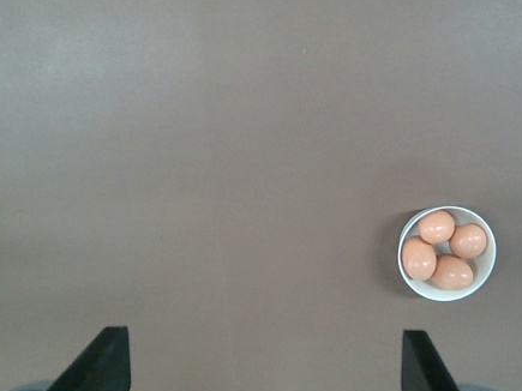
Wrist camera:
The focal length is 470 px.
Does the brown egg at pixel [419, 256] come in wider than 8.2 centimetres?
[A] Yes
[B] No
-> B
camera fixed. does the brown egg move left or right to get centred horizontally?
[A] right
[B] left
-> B
